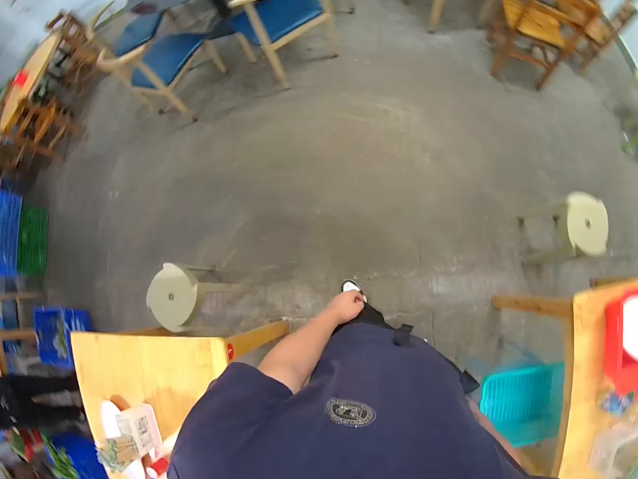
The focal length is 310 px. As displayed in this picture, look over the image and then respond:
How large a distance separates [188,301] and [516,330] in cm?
155.3

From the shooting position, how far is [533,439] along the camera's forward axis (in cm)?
82.2

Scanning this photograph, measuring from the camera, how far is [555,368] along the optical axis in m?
0.811

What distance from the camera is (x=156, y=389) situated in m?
0.757

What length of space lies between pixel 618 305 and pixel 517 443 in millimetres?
750

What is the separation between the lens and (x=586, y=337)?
1.860 feet

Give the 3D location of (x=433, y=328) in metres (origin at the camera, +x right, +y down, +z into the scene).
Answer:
(0.555, 0.432, 1.373)

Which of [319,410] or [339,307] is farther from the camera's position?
[339,307]

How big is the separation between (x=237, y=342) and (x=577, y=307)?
1.089 metres

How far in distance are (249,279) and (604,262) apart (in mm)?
2024

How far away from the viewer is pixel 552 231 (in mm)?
1323

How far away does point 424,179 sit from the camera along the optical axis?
146.5cm

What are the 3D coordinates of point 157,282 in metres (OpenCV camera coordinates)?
(-0.684, 0.169, 1.141)

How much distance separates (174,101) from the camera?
1.652 m

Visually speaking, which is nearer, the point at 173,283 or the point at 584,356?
the point at 584,356

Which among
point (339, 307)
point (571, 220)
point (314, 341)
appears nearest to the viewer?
point (314, 341)

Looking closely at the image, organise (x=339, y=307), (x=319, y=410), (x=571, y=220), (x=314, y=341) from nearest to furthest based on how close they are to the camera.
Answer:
(x=319, y=410), (x=314, y=341), (x=339, y=307), (x=571, y=220)

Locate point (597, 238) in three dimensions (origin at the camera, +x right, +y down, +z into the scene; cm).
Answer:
(115.6, -2.7, 87.7)

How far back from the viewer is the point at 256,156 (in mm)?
1675

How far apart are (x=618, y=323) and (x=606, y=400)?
24.2cm

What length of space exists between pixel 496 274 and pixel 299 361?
50.26 inches

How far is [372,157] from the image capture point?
59.95 inches

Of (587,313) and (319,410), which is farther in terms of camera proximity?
(587,313)
